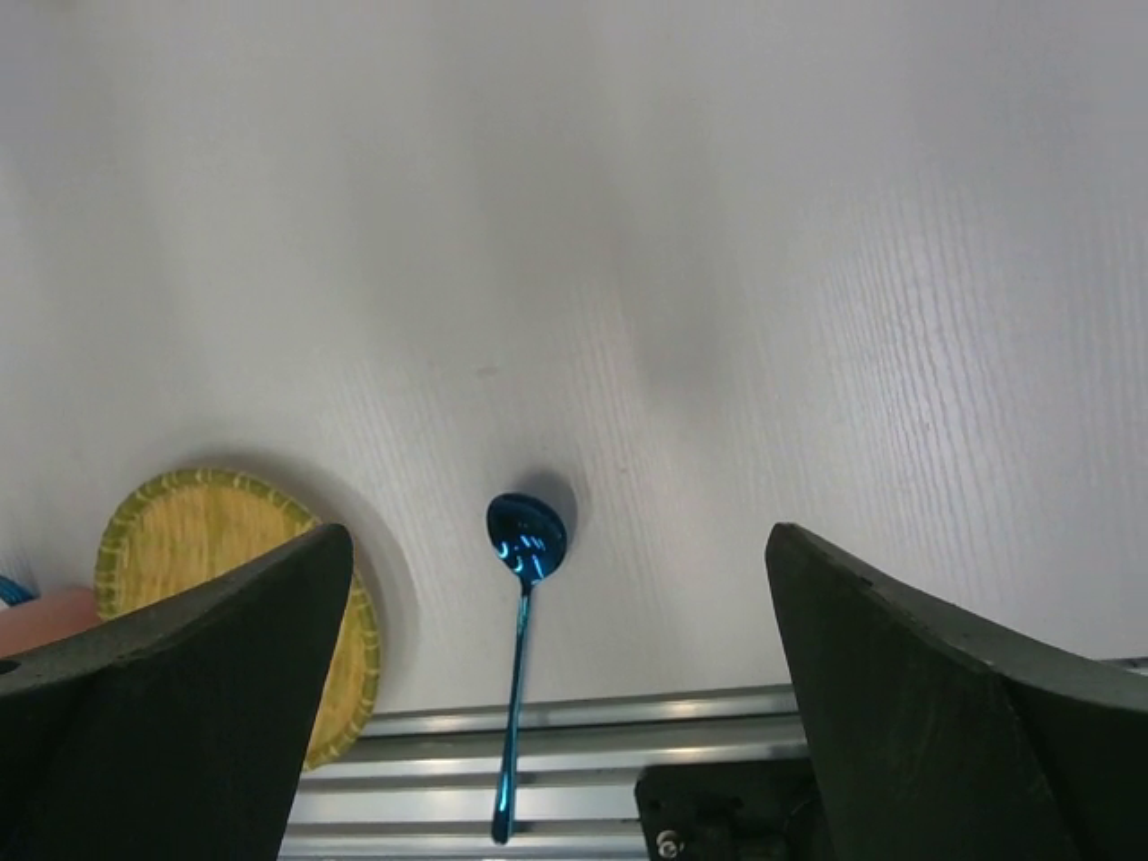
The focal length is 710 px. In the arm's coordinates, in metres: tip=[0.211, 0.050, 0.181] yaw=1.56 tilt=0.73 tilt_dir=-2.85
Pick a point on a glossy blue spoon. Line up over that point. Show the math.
Glossy blue spoon: at (524, 528)
Going straight down, the gripper lands at: (663, 415)
Gap right in the image ~ -0.058 m
Gap up in the image ~ -0.052 m
Image right, in the arm's axes = (cos(yaw), sin(yaw)) = (cos(1.56), sin(1.56)) = (0.011, 1.000)
Image up, in the arm's axes = (-sin(yaw), cos(yaw)) = (-1.000, 0.011)
Move = gap right * image right + gap up * image up = -0.058 * (0.011, 1.000) + (-0.052) * (-1.000, 0.011) = (0.051, -0.059) m
Goal = tip + move = (0.211, 0.050) + (0.051, -0.059) = (0.262, -0.009) m
Distance to move = sqrt(0.051**2 + (-0.059)**2) = 0.078 m
Lined up before the move (within 0.02 m)? 0.078 >= 0.02, so no
